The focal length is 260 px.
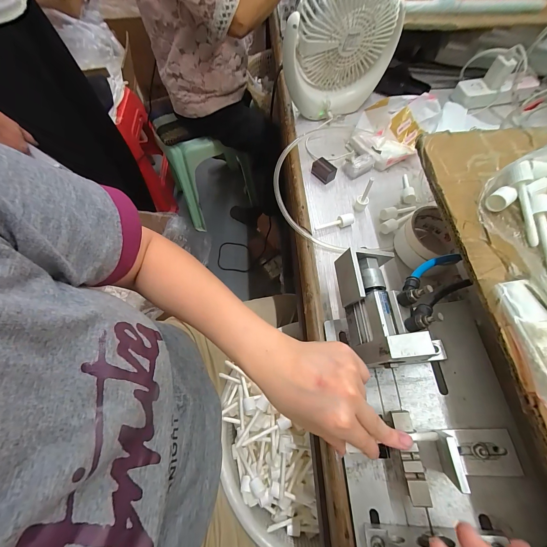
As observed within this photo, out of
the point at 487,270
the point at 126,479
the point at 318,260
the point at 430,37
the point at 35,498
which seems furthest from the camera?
the point at 430,37

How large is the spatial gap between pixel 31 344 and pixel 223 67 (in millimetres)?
871

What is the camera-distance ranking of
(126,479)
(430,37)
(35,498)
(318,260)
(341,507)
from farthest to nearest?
1. (430,37)
2. (318,260)
3. (341,507)
4. (126,479)
5. (35,498)

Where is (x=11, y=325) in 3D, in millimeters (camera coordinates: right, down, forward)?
(-138, 27, 140)

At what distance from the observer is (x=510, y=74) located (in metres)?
0.510

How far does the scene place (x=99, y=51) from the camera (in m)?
1.090

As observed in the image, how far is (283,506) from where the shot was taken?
1.351 ft

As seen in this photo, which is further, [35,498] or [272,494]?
[272,494]

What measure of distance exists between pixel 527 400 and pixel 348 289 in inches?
6.42

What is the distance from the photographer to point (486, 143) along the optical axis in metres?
0.314

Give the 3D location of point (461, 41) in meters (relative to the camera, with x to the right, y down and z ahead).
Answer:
(0.456, -0.564, 0.642)

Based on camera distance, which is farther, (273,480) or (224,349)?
(273,480)

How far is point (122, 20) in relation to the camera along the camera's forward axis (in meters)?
1.270

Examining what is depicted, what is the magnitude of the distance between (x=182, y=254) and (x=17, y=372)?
0.582 feet

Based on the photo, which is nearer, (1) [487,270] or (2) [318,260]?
(1) [487,270]

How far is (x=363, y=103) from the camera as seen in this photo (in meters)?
0.537

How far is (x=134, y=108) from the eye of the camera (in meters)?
1.056

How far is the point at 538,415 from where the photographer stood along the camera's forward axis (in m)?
0.183

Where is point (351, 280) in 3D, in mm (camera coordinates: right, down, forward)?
(87, 8, 296)

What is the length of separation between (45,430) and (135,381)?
0.168ft

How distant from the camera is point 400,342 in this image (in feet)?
0.790

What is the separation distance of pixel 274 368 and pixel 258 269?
0.953m

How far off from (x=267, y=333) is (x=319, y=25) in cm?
47.9
